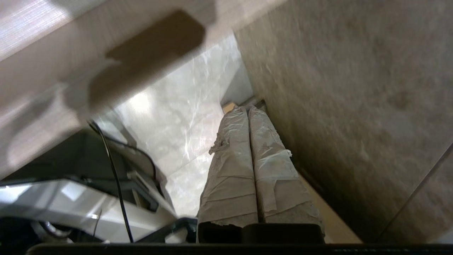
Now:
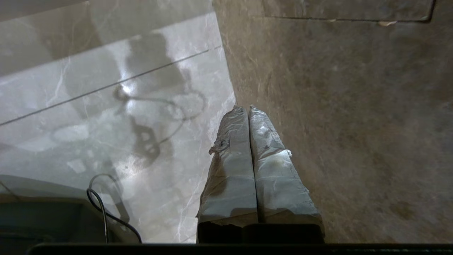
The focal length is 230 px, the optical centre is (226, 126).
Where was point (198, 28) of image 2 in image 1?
out of view
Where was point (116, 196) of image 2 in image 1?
[118, 124]
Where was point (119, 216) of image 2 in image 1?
[126, 141]
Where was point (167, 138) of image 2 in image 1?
hidden
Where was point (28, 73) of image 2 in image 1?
out of view
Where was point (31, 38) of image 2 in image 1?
out of view
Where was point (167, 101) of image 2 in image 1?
hidden
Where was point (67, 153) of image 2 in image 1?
hidden
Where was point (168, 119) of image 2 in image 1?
hidden
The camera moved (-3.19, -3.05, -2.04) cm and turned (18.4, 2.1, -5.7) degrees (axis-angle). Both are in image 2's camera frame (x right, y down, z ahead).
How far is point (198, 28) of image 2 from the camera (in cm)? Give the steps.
Match in image 1: out of view, so can't triangulate
Estimated depth ≈ 53.8 cm
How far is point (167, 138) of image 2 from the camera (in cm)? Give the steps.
Match in image 1: hidden, so can't triangulate
Estimated depth ≈ 62.2 cm
